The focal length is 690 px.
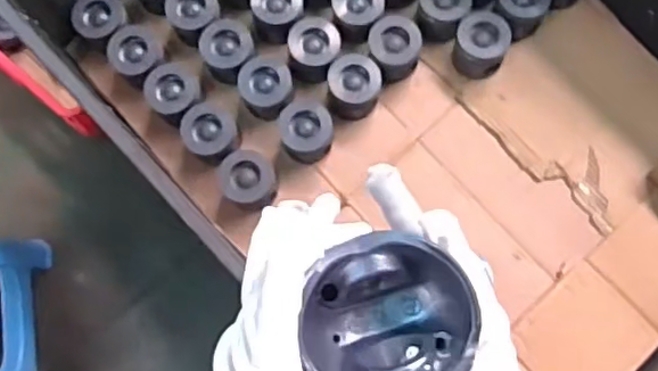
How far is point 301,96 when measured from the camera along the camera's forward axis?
1.160 meters

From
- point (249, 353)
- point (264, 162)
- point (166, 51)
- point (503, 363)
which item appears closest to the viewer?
point (249, 353)

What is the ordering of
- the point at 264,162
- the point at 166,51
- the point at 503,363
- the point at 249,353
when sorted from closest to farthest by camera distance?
the point at 249,353 < the point at 503,363 < the point at 264,162 < the point at 166,51

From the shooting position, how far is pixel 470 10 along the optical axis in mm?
1137

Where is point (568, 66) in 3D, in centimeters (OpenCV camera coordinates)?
(39.3, -19.5, 113.5)

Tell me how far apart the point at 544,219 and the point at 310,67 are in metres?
0.450

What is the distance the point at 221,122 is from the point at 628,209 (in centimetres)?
65.7

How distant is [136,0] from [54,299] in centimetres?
68.8

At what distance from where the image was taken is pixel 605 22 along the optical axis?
1114 millimetres

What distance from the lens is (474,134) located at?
1139 millimetres

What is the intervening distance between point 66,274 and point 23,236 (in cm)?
12.5

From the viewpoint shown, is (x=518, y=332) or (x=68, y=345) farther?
(x=68, y=345)

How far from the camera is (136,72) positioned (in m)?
1.146

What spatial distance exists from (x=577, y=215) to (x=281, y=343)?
0.885 meters

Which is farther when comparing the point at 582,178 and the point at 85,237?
the point at 85,237

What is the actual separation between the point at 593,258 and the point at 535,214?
110 millimetres

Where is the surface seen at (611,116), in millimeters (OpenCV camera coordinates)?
(459, -112, 1122)

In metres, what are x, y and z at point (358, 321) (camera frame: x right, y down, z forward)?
(0.015, 0.072, 0.364)

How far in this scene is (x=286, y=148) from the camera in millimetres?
1109

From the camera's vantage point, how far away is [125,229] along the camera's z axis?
56.91 inches

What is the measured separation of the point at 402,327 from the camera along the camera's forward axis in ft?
1.202

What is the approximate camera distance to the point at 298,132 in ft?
3.563

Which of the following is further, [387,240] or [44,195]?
[44,195]
